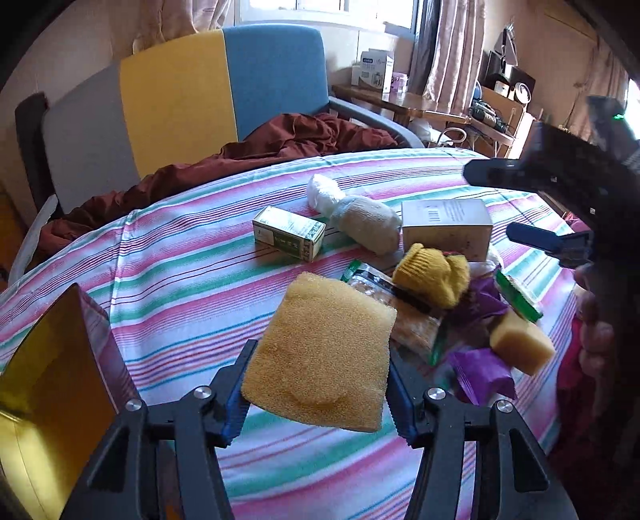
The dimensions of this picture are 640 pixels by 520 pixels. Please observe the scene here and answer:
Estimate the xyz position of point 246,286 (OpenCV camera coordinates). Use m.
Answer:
(-0.069, 0.007, 0.231)

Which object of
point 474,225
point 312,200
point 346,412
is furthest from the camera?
point 312,200

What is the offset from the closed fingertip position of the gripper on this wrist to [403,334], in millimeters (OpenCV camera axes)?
(70, 10, 59)

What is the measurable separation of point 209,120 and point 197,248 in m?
0.672

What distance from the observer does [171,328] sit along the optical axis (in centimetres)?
19.5

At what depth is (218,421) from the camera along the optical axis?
66mm

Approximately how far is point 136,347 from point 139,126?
78.4 centimetres

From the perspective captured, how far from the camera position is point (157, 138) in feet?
1.930

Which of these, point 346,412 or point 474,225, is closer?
point 346,412

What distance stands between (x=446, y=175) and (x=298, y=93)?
65.8cm

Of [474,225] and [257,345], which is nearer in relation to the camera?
[257,345]

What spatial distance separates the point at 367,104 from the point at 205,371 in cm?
113.7

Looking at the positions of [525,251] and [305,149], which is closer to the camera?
[525,251]

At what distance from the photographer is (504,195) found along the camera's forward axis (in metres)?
0.405

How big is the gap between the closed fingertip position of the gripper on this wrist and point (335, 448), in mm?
87

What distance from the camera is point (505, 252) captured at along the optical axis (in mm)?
288

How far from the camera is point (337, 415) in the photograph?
0.266 ft

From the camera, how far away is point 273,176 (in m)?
0.360

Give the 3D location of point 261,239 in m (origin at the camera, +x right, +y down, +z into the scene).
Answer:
(-0.061, -0.044, 0.260)

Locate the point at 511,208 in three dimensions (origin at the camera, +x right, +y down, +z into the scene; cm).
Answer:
(39.8, -14.6, 37.4)

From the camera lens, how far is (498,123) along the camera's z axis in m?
1.058

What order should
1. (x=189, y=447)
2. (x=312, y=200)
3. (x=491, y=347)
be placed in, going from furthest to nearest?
1. (x=312, y=200)
2. (x=491, y=347)
3. (x=189, y=447)

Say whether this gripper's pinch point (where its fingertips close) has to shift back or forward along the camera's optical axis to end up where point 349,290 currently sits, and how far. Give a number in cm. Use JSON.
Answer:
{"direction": "back", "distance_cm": 1.9}

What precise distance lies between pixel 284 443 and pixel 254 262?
0.176 m

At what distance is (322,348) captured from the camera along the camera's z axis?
9.4cm

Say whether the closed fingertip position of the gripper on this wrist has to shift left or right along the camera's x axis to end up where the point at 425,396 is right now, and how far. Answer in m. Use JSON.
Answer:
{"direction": "right", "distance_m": 0.038}
